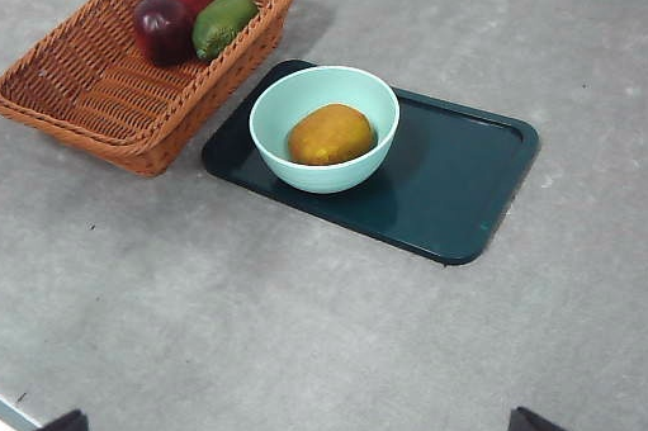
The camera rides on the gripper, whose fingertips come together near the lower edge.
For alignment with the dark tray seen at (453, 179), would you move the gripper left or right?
Right
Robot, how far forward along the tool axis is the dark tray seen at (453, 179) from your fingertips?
37.6 cm
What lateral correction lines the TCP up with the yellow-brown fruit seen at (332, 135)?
Right by 2.8 cm
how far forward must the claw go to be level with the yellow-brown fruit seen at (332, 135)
37.3 cm
